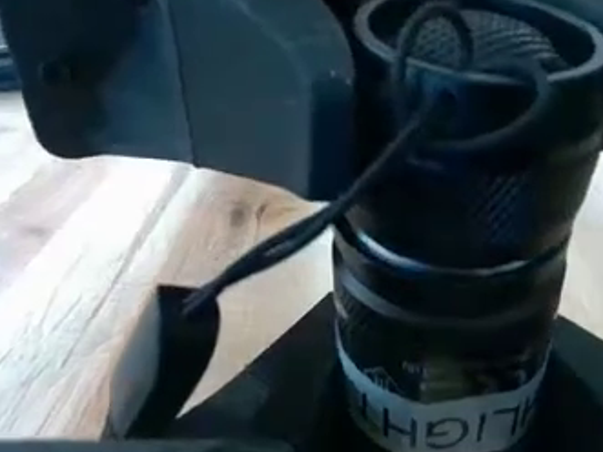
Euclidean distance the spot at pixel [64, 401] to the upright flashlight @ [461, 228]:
8.2 in
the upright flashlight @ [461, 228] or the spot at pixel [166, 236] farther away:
the spot at pixel [166, 236]
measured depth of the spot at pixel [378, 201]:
2.4 in
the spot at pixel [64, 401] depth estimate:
9.0 in
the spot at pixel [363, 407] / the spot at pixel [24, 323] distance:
9.4 in
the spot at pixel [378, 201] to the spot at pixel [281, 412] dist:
1.0 in
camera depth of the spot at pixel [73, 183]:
16.2 in
